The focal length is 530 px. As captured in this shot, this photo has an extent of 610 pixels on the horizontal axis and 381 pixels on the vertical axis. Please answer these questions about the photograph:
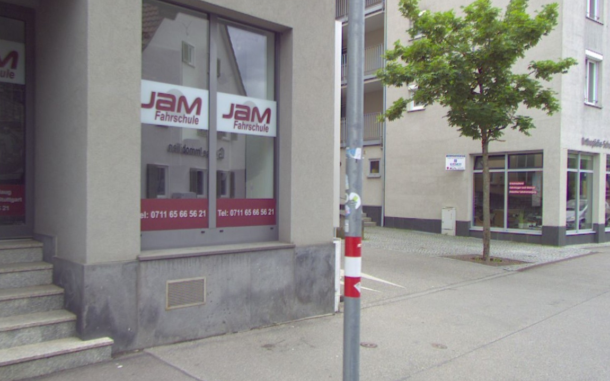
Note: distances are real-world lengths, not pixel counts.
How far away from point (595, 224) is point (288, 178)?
16108mm

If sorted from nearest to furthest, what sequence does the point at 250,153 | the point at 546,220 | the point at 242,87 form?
the point at 250,153
the point at 242,87
the point at 546,220

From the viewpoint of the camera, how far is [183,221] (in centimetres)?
522

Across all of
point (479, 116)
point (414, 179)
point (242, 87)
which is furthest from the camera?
point (414, 179)

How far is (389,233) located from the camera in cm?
1827

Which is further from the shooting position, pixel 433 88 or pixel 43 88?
pixel 433 88

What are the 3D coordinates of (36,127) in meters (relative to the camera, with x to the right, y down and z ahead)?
(-2.75, -0.62, 5.12)

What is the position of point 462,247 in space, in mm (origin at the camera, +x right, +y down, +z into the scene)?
(4212, 1496, 14801)

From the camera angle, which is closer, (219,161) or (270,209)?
(219,161)

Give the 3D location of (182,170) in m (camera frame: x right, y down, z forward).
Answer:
(-1.46, -0.23, 6.08)

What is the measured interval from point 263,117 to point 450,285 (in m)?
4.75

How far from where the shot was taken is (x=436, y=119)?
20.2 m

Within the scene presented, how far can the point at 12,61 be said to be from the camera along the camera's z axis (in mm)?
4954

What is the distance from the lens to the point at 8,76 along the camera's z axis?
492cm

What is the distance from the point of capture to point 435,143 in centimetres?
2016

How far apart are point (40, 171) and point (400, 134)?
1761 cm

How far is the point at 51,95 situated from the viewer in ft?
15.9

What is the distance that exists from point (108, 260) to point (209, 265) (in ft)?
3.53

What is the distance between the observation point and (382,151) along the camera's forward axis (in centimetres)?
2226

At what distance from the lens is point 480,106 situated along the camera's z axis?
39.7ft

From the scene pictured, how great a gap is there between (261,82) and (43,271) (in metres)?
3.29

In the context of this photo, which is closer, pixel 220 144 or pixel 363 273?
pixel 220 144

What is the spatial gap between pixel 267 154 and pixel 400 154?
15.6 m
